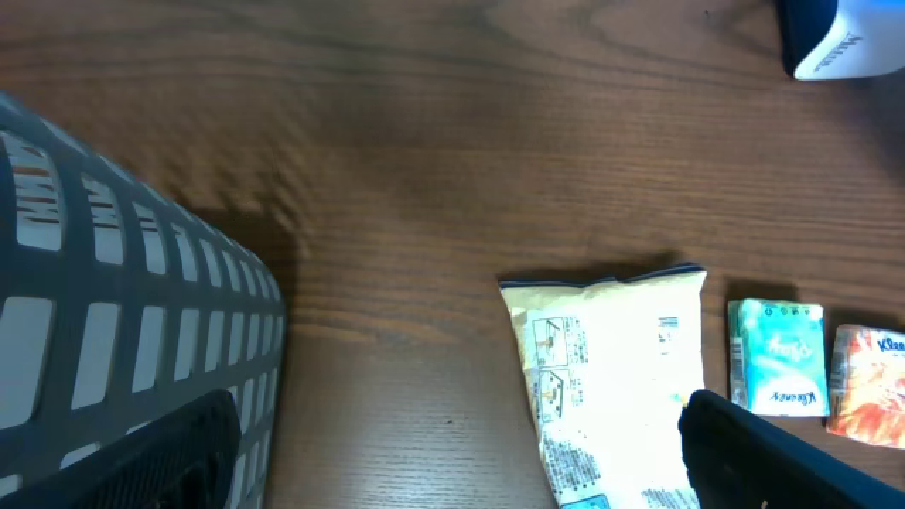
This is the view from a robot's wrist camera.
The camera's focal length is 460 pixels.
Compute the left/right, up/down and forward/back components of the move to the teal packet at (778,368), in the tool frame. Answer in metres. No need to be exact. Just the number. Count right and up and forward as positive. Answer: (+0.21, -0.12, +0.16)
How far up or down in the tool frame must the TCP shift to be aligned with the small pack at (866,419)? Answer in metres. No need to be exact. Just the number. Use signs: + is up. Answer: -0.15
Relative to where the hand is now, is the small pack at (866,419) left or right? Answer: right
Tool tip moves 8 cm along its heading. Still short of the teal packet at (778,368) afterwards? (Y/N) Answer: Y.
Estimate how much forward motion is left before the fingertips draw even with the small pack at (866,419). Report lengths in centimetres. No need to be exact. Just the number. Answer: 15
